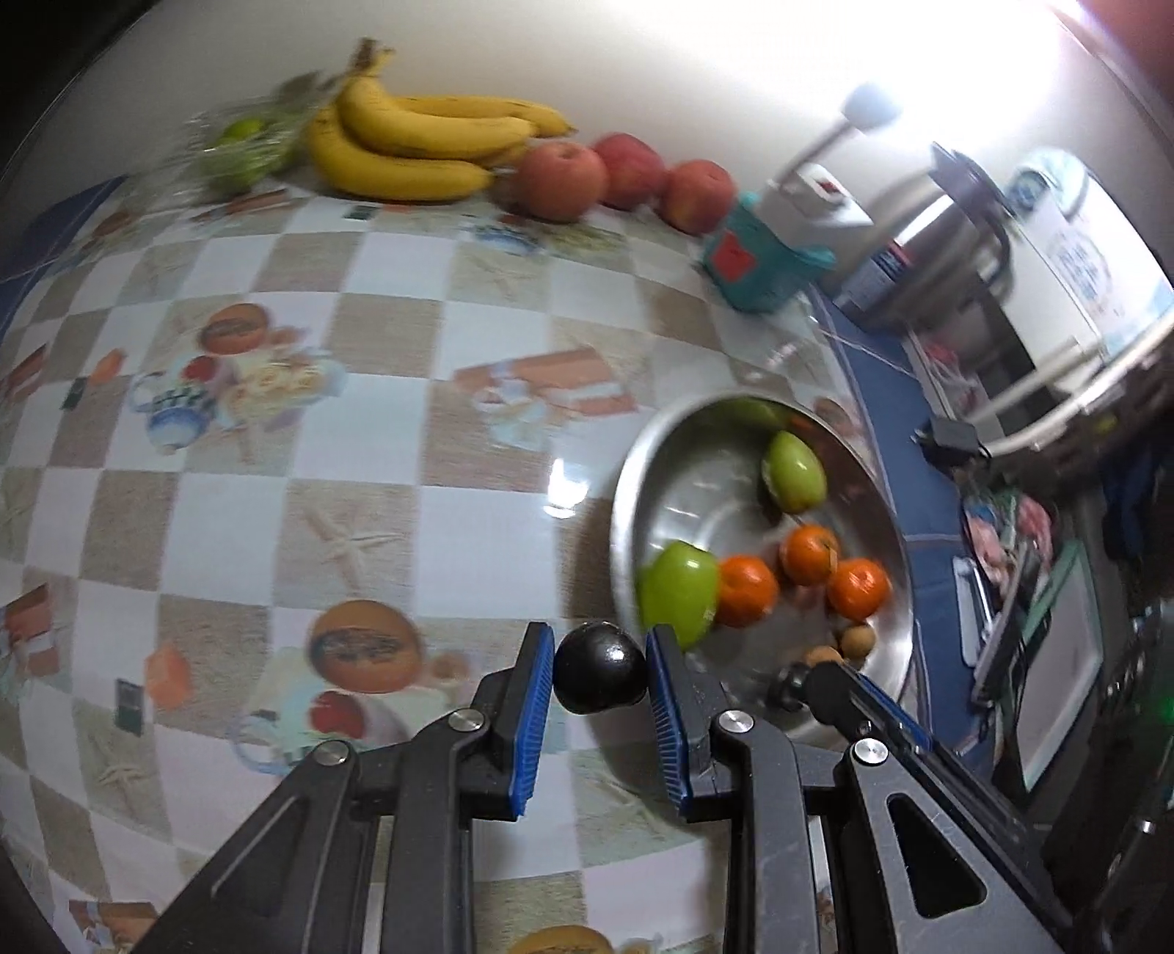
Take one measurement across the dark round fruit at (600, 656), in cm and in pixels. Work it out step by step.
Real size ~ 2.4 cm
Endpoints: (600, 621), (600, 712)
Size in the image = 712 - 621 = 91 px
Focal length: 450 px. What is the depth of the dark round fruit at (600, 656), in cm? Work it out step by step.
Distance from the camera = focal length * real size / size in the image = 450 * 2.4 / 91 = 11.9 cm
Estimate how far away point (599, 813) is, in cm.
17.5
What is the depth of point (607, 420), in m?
0.25
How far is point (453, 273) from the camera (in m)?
0.25
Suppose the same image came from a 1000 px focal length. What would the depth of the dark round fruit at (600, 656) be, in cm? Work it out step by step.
Distance from the camera = focal length * real size / size in the image = 1000 * 2.4 / 91 = 26.4 cm
